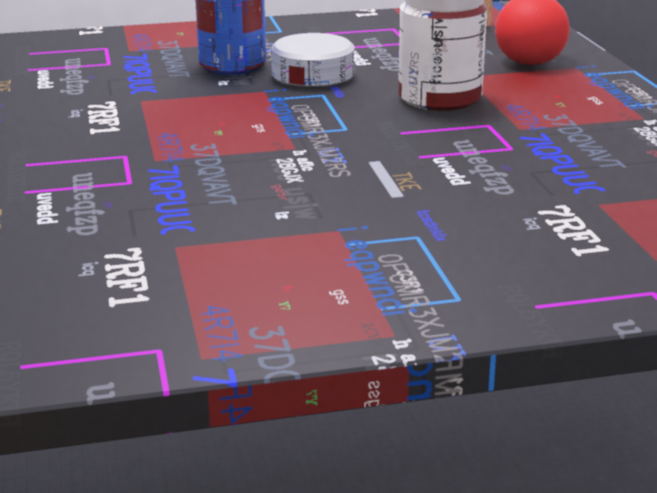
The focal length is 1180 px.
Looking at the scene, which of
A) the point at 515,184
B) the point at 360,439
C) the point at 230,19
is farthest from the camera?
the point at 360,439

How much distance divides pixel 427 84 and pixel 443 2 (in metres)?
0.08

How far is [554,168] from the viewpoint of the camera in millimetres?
990

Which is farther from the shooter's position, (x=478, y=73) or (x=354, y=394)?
(x=478, y=73)

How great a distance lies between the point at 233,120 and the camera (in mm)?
1099

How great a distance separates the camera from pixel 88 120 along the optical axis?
1.10 meters

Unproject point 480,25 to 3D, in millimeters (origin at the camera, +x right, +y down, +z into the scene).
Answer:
(141, -206, 1094)

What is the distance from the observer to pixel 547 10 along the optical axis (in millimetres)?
1205

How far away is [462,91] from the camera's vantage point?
1.11 m

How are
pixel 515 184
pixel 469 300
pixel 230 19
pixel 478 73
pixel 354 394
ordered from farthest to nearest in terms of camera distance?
pixel 230 19 → pixel 478 73 → pixel 515 184 → pixel 469 300 → pixel 354 394

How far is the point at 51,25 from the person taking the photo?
1.69 m

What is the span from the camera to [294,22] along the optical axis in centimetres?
140.0

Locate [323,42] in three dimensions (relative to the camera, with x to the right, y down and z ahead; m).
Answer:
(-0.005, -0.209, 1.204)

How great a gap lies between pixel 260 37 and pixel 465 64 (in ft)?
0.77

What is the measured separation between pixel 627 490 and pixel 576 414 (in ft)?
0.64

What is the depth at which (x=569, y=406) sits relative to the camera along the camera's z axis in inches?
74.69

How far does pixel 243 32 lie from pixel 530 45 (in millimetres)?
295

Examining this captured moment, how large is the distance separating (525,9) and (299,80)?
0.805ft

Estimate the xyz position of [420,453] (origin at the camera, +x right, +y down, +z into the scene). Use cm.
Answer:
(14.0, 31.3, 178.7)

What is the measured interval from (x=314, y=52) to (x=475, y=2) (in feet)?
0.58

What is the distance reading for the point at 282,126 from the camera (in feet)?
3.55

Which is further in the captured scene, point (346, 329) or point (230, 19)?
point (230, 19)

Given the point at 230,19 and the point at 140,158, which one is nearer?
the point at 140,158
